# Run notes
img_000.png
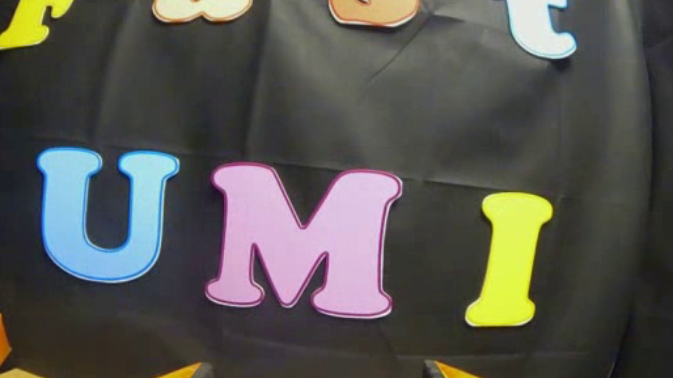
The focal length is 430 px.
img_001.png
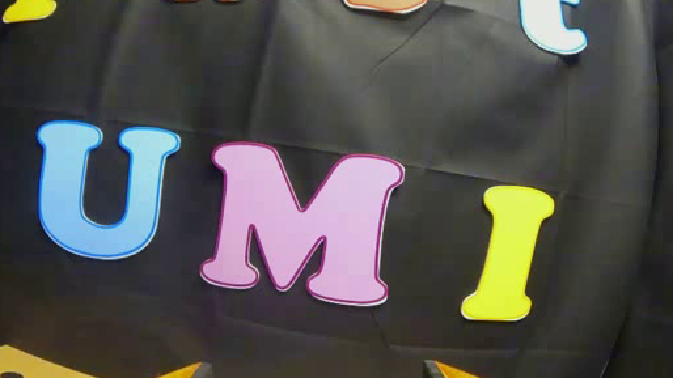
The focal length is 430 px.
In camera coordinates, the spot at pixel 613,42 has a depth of 83.1 cm.
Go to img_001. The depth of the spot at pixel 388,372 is 76.4 cm.
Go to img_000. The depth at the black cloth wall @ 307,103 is 78.8 cm.
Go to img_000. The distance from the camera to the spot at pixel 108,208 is 75.9 cm.
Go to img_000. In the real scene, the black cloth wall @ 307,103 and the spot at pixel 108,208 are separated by 46.7 cm, point to point.
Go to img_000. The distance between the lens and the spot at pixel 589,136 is 81.8 cm.
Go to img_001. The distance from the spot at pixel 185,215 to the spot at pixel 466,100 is 60.4 cm.
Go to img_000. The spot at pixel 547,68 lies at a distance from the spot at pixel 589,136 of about 19.7 cm.
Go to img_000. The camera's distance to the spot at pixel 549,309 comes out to 78.0 cm.
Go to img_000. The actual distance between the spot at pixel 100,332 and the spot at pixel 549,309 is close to 95.7 cm.
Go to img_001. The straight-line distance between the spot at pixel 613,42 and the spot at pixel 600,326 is 77.7 cm.
